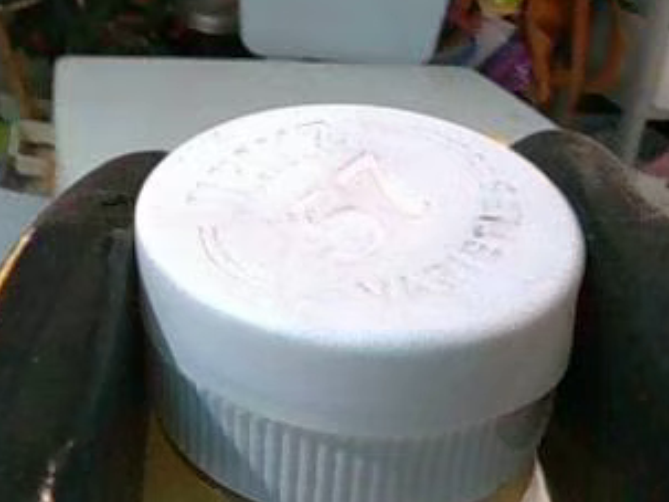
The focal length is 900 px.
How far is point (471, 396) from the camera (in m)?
0.064
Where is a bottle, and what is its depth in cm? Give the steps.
Position in the image: (363, 273)
Edge pixels: (155, 394), (548, 394)
Size in the image = 548 - 155 = 393 px
Physical size ≈ 3.0 cm
Depth = focal length × physical size / size in the image = 900 × 3.0 / 393 = 6.9 cm
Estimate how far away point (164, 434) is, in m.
0.073
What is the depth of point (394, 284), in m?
0.066
